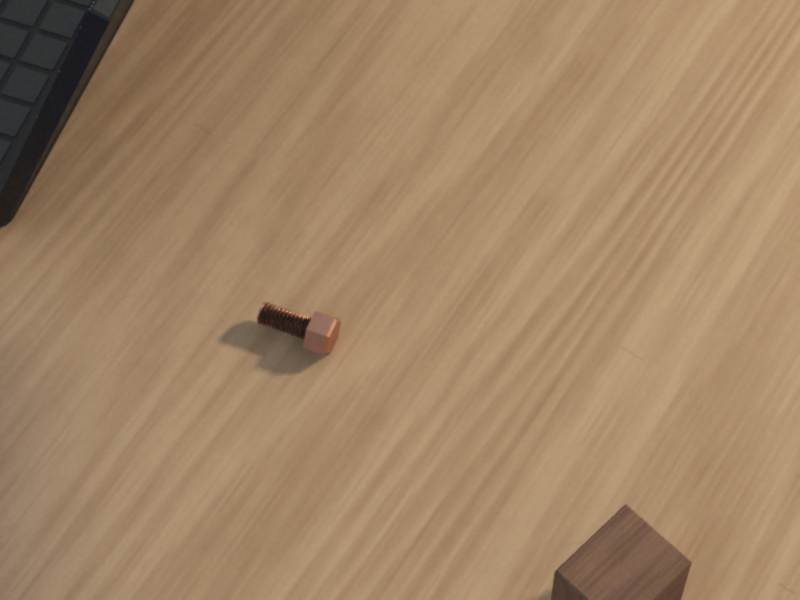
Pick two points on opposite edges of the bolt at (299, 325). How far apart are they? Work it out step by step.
True size ≈ 3.4 cm
Edges: (258, 312), (337, 338)
Size in the image = √((337 − 258)² + (338 − 312)²) = 83 px
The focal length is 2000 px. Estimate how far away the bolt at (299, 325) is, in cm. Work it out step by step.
Distance = focal length × true size ÷ size in the image = 2000 × 3.4 ÷ 83 = 81.9 cm
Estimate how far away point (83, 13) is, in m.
0.896
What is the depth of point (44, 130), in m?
0.765
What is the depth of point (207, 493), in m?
0.791
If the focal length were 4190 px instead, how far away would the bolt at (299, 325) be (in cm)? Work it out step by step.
Distance = focal length × true size ÷ size in the image = 4190 × 3.4 ÷ 83 = 171.6 cm
